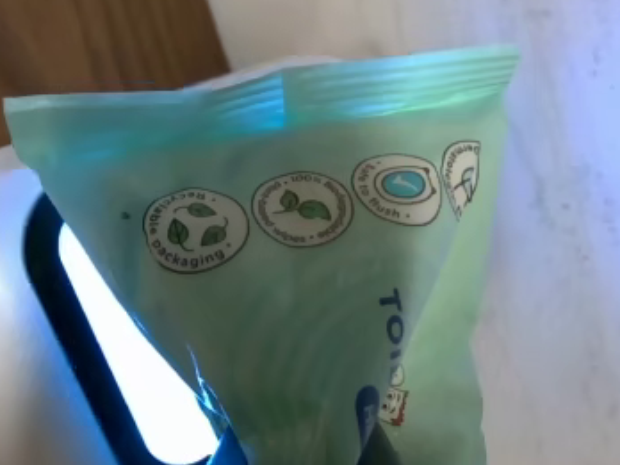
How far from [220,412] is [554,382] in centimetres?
16.1

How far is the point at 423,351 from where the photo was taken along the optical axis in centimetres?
9.7

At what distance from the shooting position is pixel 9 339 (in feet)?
0.332

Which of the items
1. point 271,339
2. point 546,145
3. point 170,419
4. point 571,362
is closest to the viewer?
point 271,339

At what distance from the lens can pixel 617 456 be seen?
203 millimetres

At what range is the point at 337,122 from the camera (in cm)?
9.9

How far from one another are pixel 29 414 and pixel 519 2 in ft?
0.526

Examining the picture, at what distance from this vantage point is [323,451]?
0.254 ft

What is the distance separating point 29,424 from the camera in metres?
0.106

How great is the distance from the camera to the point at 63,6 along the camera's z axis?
17.9 cm

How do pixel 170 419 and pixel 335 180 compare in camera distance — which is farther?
pixel 170 419

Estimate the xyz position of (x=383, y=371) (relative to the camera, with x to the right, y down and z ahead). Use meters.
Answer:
(0.011, 0.020, 0.084)

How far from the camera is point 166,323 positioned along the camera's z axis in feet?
0.278

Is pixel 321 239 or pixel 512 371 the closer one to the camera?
pixel 321 239

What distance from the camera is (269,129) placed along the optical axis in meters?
0.098

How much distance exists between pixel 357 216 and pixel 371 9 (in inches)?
4.82

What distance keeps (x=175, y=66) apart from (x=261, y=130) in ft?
0.419

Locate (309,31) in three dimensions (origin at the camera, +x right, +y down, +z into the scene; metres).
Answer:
(-0.001, -0.071, 0.207)

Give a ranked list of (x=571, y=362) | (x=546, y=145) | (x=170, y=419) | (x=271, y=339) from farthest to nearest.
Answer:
(x=571, y=362), (x=546, y=145), (x=170, y=419), (x=271, y=339)

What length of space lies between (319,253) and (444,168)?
2.7 cm

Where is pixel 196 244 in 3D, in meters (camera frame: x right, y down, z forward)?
(-0.017, 0.002, 0.087)

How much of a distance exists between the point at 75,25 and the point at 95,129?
10.9 centimetres

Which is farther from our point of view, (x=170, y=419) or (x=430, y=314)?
(x=170, y=419)
